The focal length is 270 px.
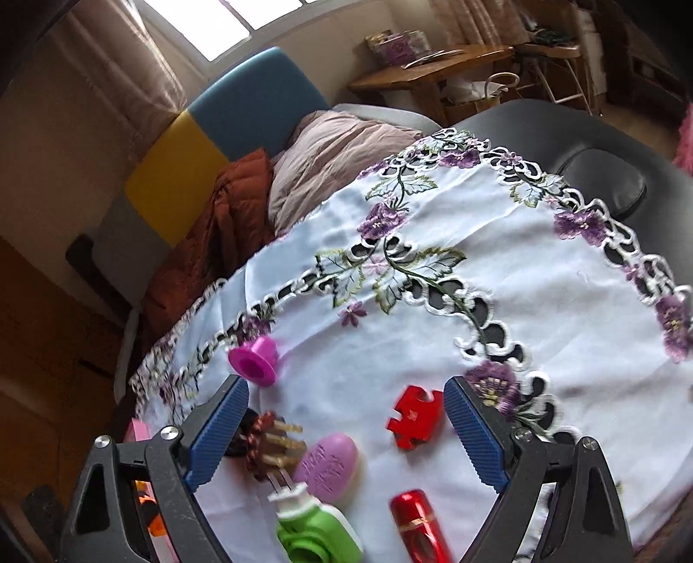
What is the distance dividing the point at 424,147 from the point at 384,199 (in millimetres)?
122

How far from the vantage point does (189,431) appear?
0.069 m

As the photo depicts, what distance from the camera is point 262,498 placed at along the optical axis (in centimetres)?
19.4

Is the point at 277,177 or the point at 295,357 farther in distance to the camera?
the point at 277,177

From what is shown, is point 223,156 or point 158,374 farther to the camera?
point 223,156

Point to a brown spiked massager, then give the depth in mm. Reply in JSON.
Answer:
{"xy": [269, 444], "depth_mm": 178}

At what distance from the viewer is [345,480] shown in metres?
0.160

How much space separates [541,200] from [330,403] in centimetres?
28.8

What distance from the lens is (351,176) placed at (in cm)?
43.8

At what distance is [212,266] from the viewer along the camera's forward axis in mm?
604

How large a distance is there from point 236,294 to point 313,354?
0.652 ft

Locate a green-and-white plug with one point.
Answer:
(312,533)

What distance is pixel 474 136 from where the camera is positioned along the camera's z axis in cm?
30.4

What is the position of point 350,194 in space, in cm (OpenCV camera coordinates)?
(0.9, -15.9, 36.7)

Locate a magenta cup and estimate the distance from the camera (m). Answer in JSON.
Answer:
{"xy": [256, 362], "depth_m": 0.249}

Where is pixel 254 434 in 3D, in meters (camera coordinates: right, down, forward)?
(-0.068, 0.098, 0.175)

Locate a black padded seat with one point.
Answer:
(607, 165)

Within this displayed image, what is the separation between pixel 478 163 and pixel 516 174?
5.4cm

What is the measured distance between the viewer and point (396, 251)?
0.271 meters

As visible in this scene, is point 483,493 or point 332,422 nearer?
point 483,493

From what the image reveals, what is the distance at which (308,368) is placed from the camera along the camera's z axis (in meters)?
0.251

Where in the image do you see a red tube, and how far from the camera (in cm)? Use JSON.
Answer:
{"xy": [418, 526], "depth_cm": 11.4}
